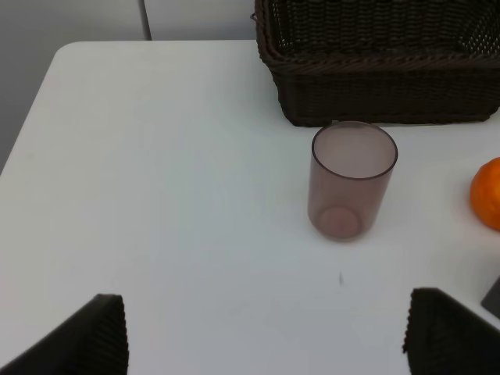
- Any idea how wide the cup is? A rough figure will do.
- 0.07 m
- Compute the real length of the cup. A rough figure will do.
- 0.11 m
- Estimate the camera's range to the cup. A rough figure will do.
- 0.36 m
